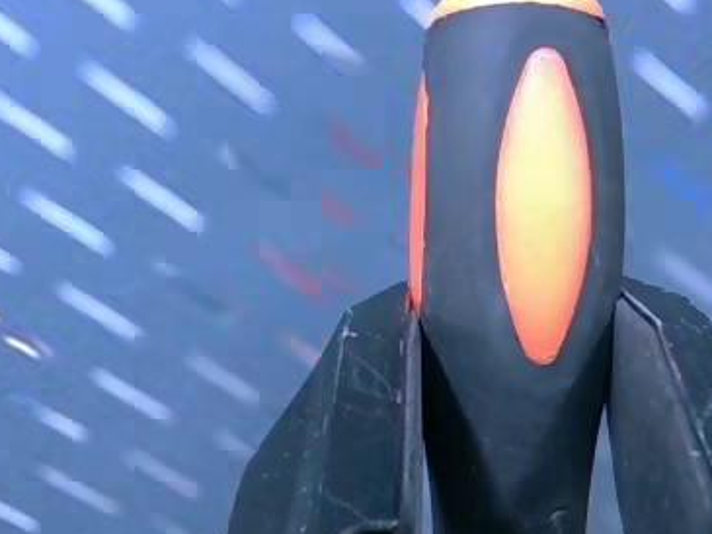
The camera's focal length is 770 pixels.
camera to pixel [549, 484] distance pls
3.2 inches.
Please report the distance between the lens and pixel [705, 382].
2.7 inches.
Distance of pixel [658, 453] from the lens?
2.8 inches.
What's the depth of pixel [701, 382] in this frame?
2.7 inches.
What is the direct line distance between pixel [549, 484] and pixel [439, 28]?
2.1 inches.
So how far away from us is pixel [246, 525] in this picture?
2.6 inches.
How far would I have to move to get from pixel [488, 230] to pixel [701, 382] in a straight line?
1.0 inches.
